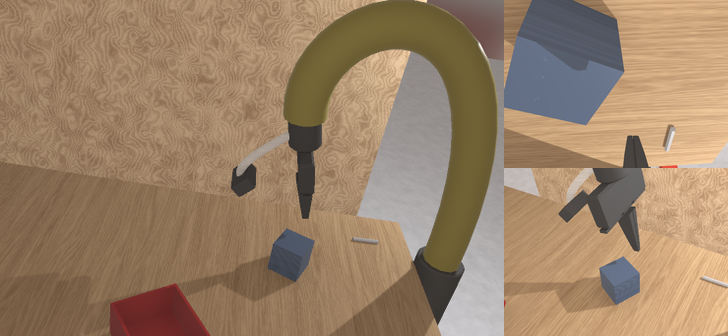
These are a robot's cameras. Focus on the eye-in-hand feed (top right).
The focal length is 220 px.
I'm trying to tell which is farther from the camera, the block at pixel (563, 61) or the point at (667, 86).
The point at (667, 86).

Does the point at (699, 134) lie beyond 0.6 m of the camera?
No.

